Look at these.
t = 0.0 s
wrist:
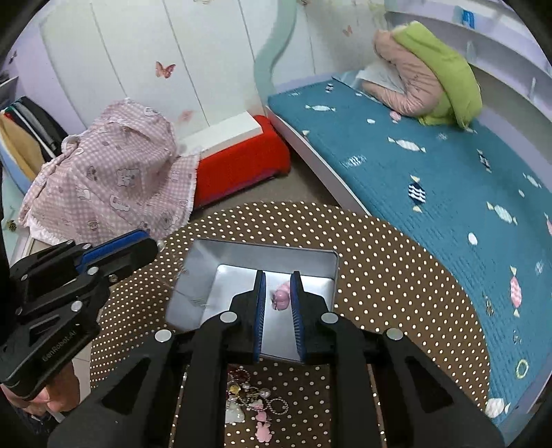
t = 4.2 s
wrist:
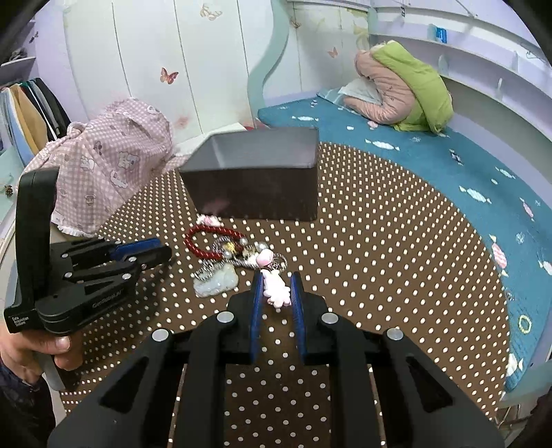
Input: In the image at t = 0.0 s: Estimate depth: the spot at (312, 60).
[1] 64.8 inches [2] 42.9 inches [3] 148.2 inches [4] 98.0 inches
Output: [2] 42.9 inches
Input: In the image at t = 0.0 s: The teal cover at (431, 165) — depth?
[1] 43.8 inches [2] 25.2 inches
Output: [2] 25.2 inches
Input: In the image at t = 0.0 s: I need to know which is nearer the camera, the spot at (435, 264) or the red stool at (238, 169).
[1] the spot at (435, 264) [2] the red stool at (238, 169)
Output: [1] the spot at (435, 264)
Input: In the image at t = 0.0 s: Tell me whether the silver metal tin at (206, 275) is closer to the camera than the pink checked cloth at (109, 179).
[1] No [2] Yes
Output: [2] Yes
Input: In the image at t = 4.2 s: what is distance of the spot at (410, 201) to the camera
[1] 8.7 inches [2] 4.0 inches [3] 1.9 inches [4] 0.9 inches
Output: [1] 8.7 inches
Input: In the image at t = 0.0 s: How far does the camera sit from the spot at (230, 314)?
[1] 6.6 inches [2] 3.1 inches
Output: [2] 3.1 inches
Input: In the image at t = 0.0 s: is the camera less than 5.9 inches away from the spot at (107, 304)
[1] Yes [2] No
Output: [2] No
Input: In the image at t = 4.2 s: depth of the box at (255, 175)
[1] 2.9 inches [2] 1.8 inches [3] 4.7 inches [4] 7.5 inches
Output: [4] 7.5 inches
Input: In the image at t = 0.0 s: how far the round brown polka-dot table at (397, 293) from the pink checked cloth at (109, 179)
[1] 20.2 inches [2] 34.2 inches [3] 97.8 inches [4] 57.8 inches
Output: [2] 34.2 inches
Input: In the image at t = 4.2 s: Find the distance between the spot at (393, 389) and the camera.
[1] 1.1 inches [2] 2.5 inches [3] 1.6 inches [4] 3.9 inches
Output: [3] 1.6 inches
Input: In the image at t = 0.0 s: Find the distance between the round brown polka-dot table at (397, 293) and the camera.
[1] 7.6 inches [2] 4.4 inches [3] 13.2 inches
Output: [1] 7.6 inches
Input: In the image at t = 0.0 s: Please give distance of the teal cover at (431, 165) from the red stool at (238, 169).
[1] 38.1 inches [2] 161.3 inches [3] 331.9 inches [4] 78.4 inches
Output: [1] 38.1 inches
